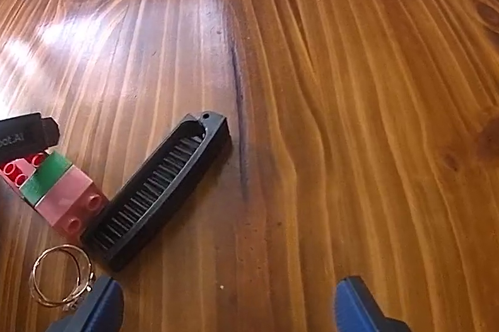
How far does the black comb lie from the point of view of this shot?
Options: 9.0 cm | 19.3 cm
19.3 cm
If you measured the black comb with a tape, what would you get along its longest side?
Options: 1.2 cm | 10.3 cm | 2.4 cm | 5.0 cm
10.3 cm
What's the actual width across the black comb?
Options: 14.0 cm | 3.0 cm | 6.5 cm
3.0 cm
